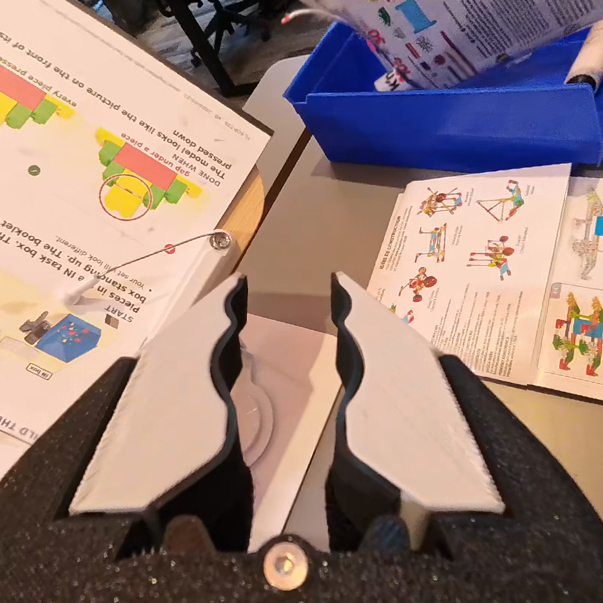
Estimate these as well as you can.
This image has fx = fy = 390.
Please estimate how far the surface at (375, 405) lies from the surface at (72, 77). [metres] Round it. Leave out the unit. -> 0.27
Between the surface at (110, 295) and the surface at (128, 64), what's the distance? [metres] Round it. Leave out the unit. -> 0.15
Verify: the surface at (110, 295) has smaller depth from the camera than the surface at (189, 489). (Y/N) -> N.
depth check: the surface at (375, 405) beyond the surface at (72, 77)? (Y/N) -> N.
how much behind the surface at (128, 64) is the surface at (508, 68)
[metres] Round it. Leave out the unit. -> 0.20
I'd like to know the distance between the surface at (442, 236) and the surface at (508, 68). [metres] Round it. Leave out the unit. -> 0.23
